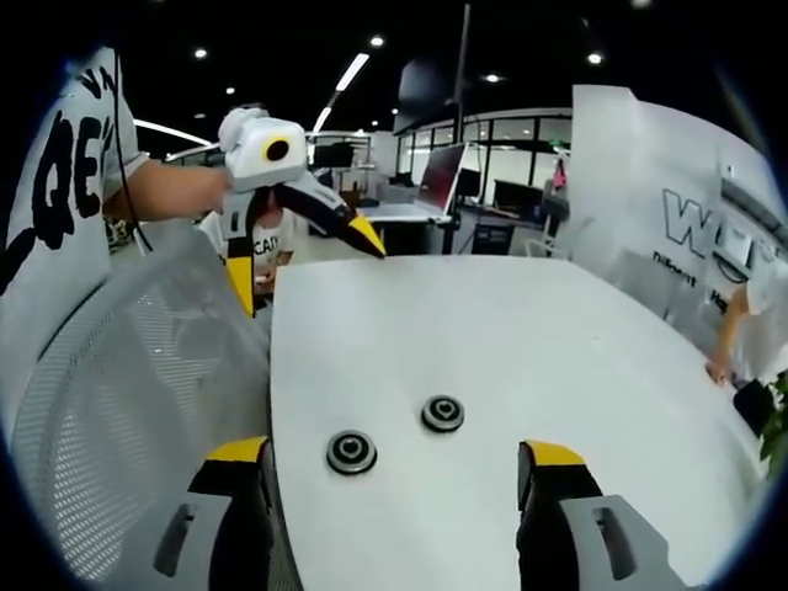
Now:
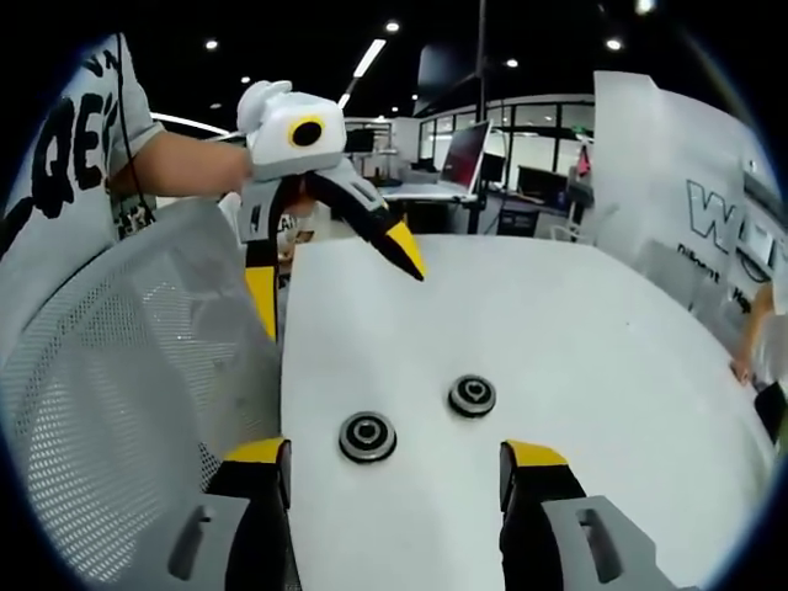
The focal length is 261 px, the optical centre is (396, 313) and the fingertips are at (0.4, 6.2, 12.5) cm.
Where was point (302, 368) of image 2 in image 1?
[288, 388]
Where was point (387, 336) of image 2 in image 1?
[364, 354]
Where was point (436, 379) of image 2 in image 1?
[411, 396]
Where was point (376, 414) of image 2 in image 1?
[358, 432]
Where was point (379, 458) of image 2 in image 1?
[363, 470]
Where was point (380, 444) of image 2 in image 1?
[362, 458]
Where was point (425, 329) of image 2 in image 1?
[400, 349]
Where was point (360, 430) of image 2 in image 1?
[344, 446]
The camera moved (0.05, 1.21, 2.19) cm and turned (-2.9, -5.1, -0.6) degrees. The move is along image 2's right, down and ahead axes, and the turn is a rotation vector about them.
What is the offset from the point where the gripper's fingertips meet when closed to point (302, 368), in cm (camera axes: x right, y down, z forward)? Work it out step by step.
Same point in image 1: (288, 388)
Lens distortion: too large to triangulate
Estimated depth ≈ 24.9 cm
Right of the camera ≈ -9.6 cm
Down from the camera ≈ 5.7 cm
From the fingertips = (right, down, depth) - fingertips = (-9.6, 5.7, 24.9) - (0.4, 6.2, 12.5) = (-10.0, -0.5, 12.4) cm
Between the fingers? no
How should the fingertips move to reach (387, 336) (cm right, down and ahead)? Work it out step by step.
Same point in image 1: (364, 354)
Lens distortion: small
Corrected for the turn = (364, 354) rotated by (2.9, 5.1, 0.6) degrees = (387, 340)
Parallax in y = 340 - 336 = 4 px, too small to triangulate
Estimated depth ≈ 29.7 cm
Right of the camera = (x - centre x) · depth / focal length = (387 - 396) · 29.7 / 261 = -1.0 cm
Down from the camera = (y - centre y) · depth / focal length = (336 - 313) · 29.7 / 261 = 2.6 cm
From the fingertips = (right, down, depth) - fingertips = (-1.0, 2.6, 29.7) - (0.4, 6.2, 12.5) = (-1.4, -3.6, 17.2) cm
Between the fingers? no
